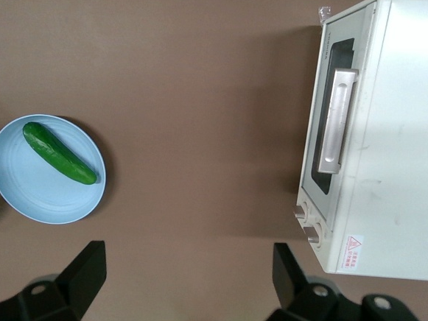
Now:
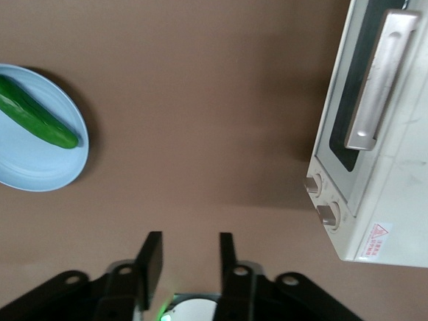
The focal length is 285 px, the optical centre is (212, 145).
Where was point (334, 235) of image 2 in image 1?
[318, 251]
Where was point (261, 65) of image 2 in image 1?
[251, 111]
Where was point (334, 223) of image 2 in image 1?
[317, 241]
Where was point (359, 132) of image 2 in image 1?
[326, 159]
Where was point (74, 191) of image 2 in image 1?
[89, 224]
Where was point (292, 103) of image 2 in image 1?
[279, 142]
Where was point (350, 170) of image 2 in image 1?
[326, 193]
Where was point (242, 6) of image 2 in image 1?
[234, 67]
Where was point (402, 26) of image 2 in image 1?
[346, 79]
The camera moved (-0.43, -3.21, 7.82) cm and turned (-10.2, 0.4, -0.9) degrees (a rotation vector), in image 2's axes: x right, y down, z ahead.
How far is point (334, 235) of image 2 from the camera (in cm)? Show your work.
Same point in image 1: (318, 251)
Lens distortion: small
Without the rotation = (318, 251) rotated by (10.2, -0.4, 0.9) degrees = (310, 198)
Shift in y = 198 − 235 = -37 px
Pixels from centre = 198 − 145 = 53 px
Depth = (focal length × move down − pixels from centre × move ahead) ÷ shift = (285 × (-3.21) − 53 × 7.82) ÷ (-37) = (-914.85 − 414.46) ÷ (-37) = -1329.31 ÷ (-37) = 35.9 cm
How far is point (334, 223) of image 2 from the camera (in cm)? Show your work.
Same point in image 1: (317, 241)
Lens distortion: small
Without the rotation = (317, 241) rotated by (10.2, -0.4, 0.9) degrees = (309, 189)
Shift in y = 189 − 223 = -34 px
Pixels from centre = 189 − 145 = 44 px
Depth = (focal length × move down − pixels from centre × move ahead) ÷ shift = (285 × (-3.21) − 44 × 7.82) ÷ (-34) = (-914.85 − 344.08) ÷ (-34) = -1258.93 ÷ (-34) = 37.0 cm
